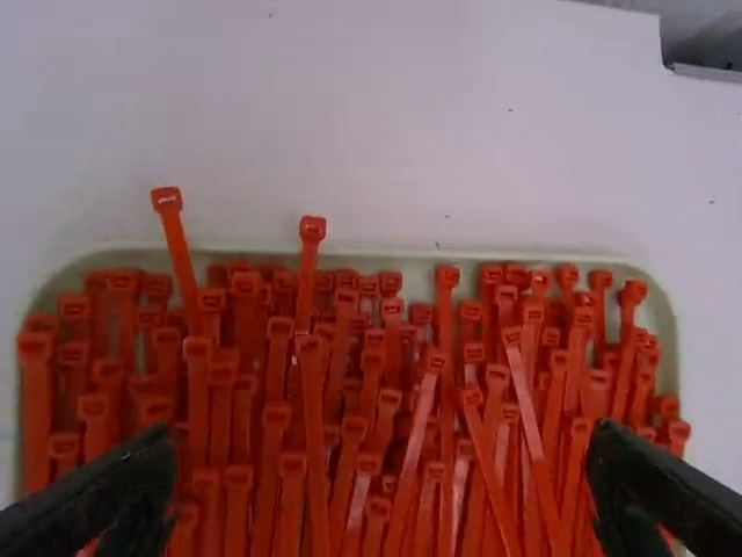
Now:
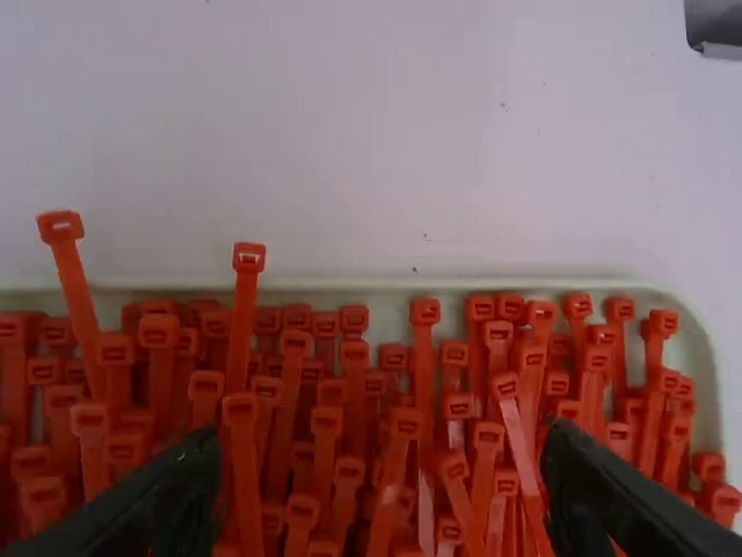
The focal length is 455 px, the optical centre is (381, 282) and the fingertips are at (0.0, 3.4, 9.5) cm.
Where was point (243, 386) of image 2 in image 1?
[307, 330]
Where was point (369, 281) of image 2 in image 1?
[403, 251]
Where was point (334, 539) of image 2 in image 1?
[377, 450]
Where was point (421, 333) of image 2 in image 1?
[444, 293]
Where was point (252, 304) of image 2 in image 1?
[315, 266]
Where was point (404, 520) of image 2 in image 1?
[430, 439]
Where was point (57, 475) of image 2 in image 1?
[164, 396]
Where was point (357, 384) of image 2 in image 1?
[393, 334]
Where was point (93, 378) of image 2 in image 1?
[191, 321]
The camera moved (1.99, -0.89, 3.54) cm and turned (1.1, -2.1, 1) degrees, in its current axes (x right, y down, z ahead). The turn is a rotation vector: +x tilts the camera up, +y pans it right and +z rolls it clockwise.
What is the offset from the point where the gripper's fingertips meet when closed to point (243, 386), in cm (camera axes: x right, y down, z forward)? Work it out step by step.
Same point in image 1: (307, 330)
Lens distortion: small
Without the rotation = (307, 330) rotated by (-1.1, 2.1, -1) degrees = (325, 340)
Parallax in x = 325 - 243 = 82 px
Pixels from centre = 325 - 381 = -56 px
Depth = (focal length * move right - pixels from centre * move ahead) / parallax = (455 * 1.99 - (-56) * 3.54) / 82 = (905.45 - (-198.24)) / 82 = 1103.69 / 82 = 13.5 cm
Right of the camera = (x - centre x) * depth / focal length = (243 - 381) * 13.5 / 455 = -4.1 cm
Down from the camera = (y - centre y) * depth / focal length = (386 - 282) * 13.5 / 455 = 3.1 cm
Offset = (right, down, depth) - fingertips = (-4.1, 3.1, 13.5) - (0.0, 3.4, 9.5) = (-4.1, -0.3, 4.0) cm
If I closed now, would that point be between the fingertips? no
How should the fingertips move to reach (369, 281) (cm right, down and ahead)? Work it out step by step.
Same point in image 1: (403, 251)
Lens distortion: small
Without the rotation = (403, 251) rotated by (-1.1, 2.1, -1) degrees = (419, 259)
Parallax in x = 419 - 369 = 50 px
Pixels from centre = 419 - 381 = 38 px
Depth = (focal length * move right - pixels from centre * move ahead) / parallax = (455 * 1.99 - 38 * 3.54) / 50 = (905.45 - 134.52) / 50 = 770.93 / 50 = 15.4 cm
Right of the camera = (x - centre x) * depth / focal length = (369 - 381) * 15.4 / 455 = -0.4 cm
Down from the camera = (y - centre y) * depth / focal length = (281 - 282) * 15.4 / 455 = 0.0 cm
Offset = (right, down, depth) - fingertips = (-0.4, 0.0, 15.4) - (0.0, 3.4, 9.5) = (-0.4, -3.4, 5.9) cm
If I closed now, would that point be between the fingertips? no
